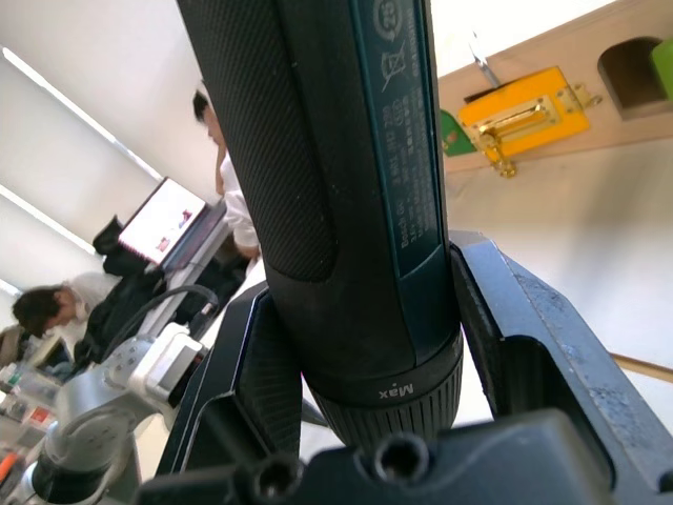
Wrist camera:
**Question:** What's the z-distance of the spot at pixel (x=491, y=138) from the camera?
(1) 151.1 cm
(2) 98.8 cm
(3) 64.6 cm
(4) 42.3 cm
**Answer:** 4

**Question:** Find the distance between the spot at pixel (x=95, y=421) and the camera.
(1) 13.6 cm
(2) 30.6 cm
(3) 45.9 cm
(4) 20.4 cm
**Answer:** 2

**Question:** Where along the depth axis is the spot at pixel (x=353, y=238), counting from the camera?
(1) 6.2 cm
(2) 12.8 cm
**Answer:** 1

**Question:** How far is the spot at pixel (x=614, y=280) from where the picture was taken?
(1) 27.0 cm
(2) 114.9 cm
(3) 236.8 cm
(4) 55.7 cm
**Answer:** 1

